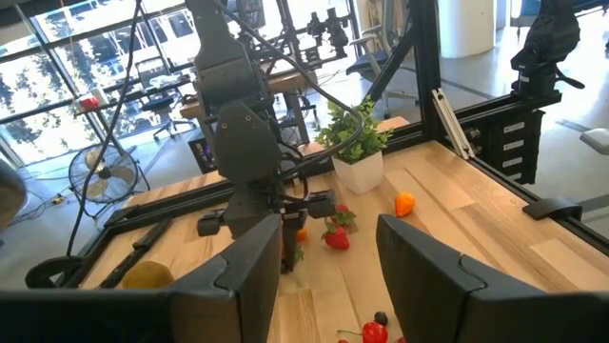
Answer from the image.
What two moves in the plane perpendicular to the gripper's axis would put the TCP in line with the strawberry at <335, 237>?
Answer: Right 0.029 m; down 0.175 m.
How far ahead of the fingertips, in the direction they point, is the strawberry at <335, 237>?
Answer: Roughly 0.280 m.
